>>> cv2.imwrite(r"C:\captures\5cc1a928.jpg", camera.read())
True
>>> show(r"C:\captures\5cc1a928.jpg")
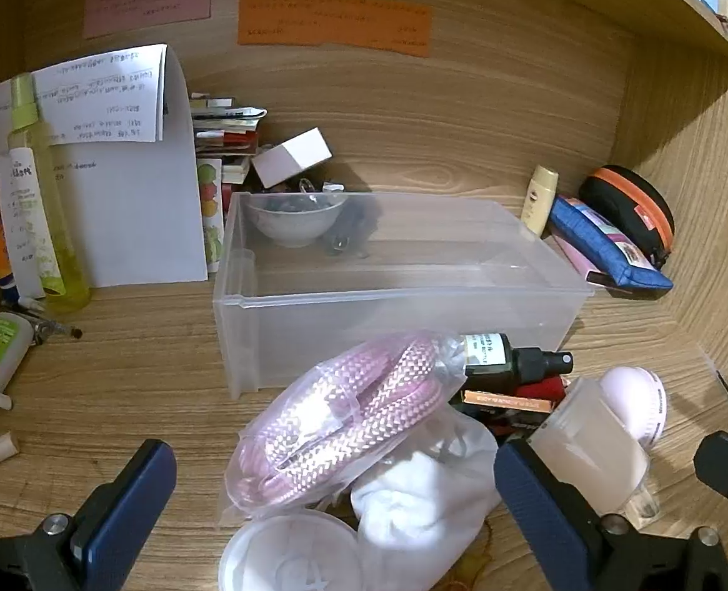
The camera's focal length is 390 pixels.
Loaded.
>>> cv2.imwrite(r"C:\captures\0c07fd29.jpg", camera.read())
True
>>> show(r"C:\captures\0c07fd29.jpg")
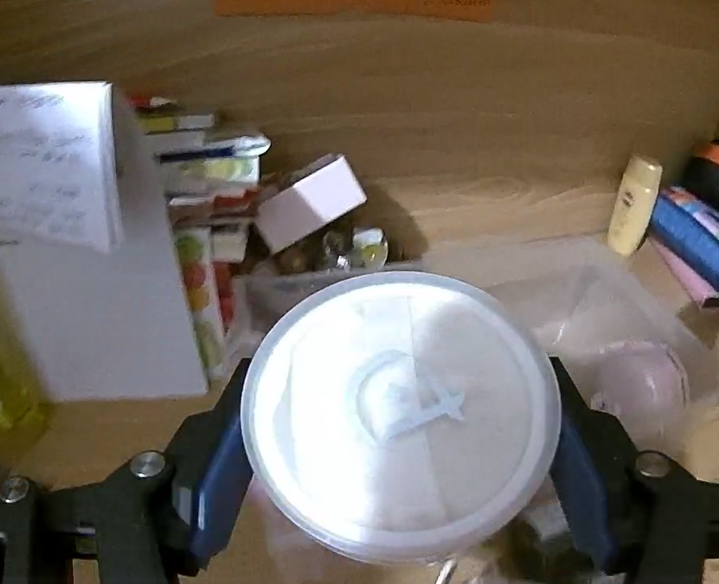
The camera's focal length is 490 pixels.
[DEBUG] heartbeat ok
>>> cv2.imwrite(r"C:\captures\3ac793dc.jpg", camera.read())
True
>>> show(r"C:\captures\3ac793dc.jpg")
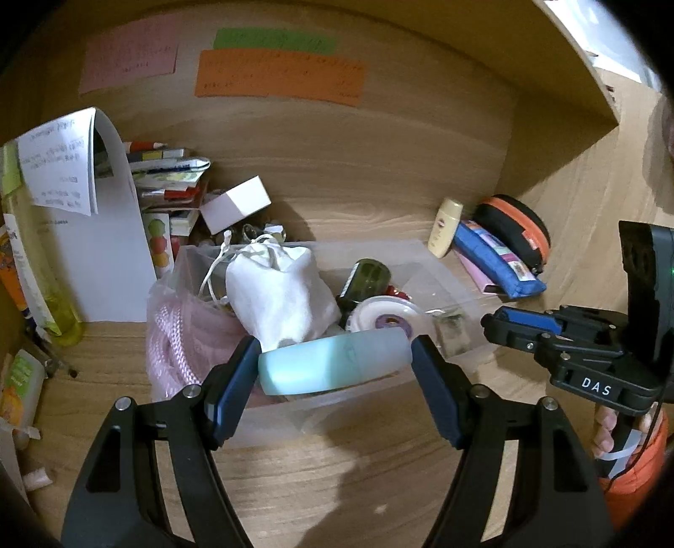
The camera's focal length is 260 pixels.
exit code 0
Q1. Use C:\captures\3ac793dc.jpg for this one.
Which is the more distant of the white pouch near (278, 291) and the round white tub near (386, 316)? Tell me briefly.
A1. It would be the round white tub.

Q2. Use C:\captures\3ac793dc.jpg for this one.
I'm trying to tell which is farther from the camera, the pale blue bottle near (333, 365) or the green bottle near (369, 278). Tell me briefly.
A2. I'd go with the green bottle.

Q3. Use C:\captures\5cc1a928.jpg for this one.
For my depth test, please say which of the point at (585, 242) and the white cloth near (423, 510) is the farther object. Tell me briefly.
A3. That's the point at (585, 242).

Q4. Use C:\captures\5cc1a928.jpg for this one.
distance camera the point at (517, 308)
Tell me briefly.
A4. Close to 24.1 centimetres.

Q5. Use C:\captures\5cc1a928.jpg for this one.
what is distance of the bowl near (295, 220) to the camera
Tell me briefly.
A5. It's about 34.3 centimetres away.

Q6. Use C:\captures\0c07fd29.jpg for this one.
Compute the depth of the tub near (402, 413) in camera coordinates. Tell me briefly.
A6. 9.2 centimetres or so.

